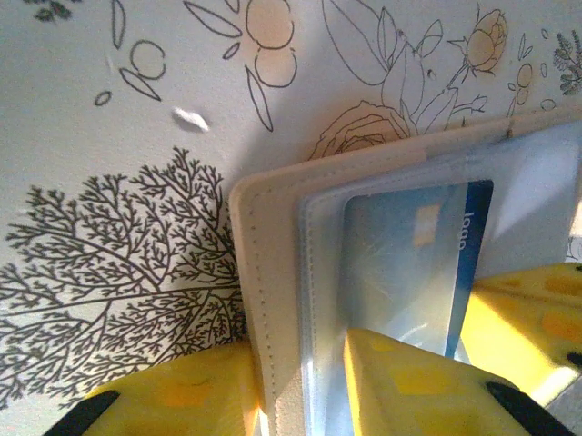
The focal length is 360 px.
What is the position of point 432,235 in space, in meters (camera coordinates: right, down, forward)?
(0.039, 0.005, 0.100)

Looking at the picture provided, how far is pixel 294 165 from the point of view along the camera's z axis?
0.078 m

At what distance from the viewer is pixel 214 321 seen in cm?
8.2

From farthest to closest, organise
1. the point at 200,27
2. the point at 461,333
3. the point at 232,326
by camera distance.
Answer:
1. the point at 461,333
2. the point at 232,326
3. the point at 200,27

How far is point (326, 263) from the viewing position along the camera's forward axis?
0.273 feet

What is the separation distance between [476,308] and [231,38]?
0.108 m

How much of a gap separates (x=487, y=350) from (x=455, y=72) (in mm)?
85

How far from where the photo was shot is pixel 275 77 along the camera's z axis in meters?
0.072

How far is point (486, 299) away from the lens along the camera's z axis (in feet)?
0.374

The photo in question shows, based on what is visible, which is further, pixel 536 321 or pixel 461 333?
pixel 461 333

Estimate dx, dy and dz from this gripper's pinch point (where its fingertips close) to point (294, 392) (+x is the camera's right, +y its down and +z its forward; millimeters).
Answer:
(-2, 12, 1)

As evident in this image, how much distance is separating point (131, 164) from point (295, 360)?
60 millimetres

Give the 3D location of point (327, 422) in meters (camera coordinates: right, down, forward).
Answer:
(0.010, 0.061, 0.105)

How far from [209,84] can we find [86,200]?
3.0 centimetres

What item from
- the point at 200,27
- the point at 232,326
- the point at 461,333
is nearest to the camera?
the point at 200,27

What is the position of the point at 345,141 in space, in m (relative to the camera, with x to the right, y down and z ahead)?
(0.012, -0.019, 0.087)

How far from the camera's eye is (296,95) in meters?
0.076

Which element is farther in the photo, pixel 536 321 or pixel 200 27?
pixel 536 321

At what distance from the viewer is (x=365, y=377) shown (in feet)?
0.225

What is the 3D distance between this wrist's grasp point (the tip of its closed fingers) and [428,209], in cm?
5.1

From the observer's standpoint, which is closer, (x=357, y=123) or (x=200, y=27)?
(x=200, y=27)

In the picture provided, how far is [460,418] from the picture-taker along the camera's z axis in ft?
0.190

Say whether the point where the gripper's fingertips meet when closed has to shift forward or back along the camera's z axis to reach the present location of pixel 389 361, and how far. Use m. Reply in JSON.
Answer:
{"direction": "back", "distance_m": 0.021}

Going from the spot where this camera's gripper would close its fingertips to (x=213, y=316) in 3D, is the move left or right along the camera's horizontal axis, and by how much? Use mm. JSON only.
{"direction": "left", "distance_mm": 20}

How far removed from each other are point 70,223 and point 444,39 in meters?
0.099

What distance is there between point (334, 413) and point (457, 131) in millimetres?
92

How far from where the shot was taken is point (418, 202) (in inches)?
3.68
